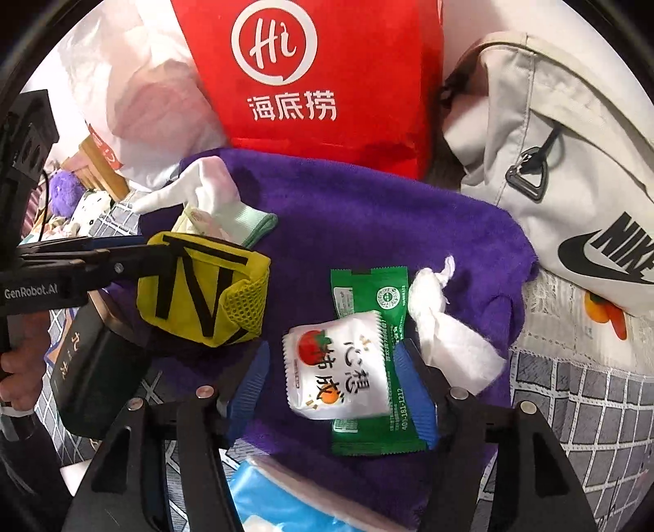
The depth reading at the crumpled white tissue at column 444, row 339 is 5 in.
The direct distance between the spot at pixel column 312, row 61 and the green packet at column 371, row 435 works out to 10 in.
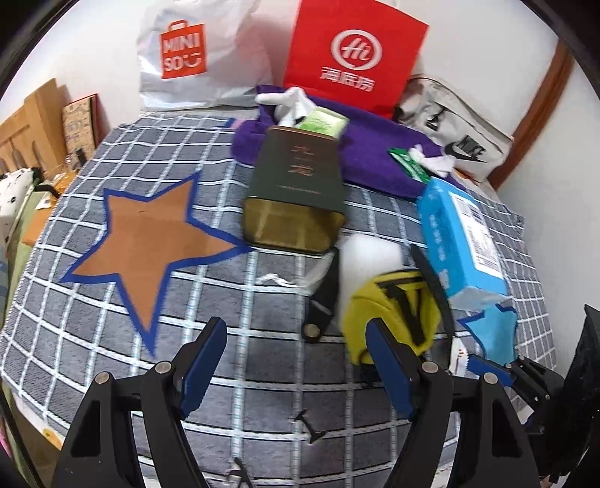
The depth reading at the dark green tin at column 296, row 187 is 7 in.
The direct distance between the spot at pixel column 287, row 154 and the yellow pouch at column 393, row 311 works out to 6 in.
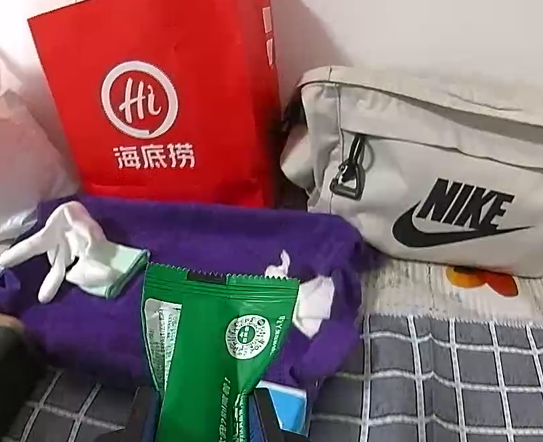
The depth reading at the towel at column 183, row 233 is 17 in.
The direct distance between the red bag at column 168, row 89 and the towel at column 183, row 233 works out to 6 in.
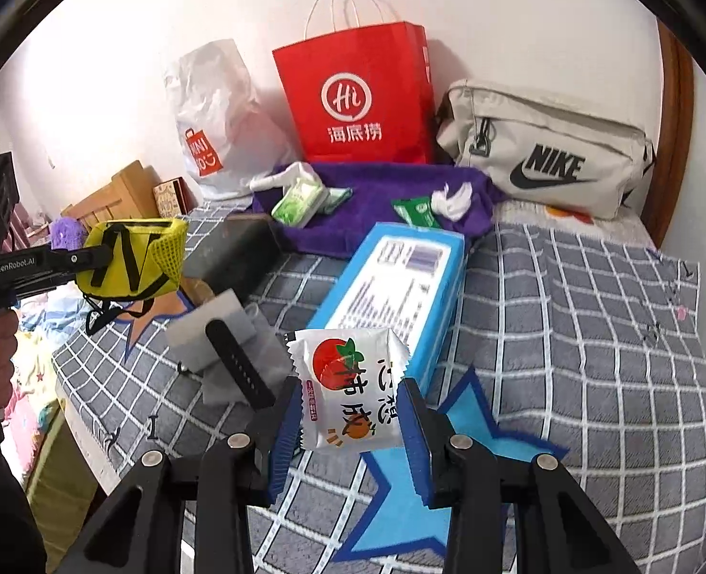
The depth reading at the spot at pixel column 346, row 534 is 6 in.
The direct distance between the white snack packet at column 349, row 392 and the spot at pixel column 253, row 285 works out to 10 in.
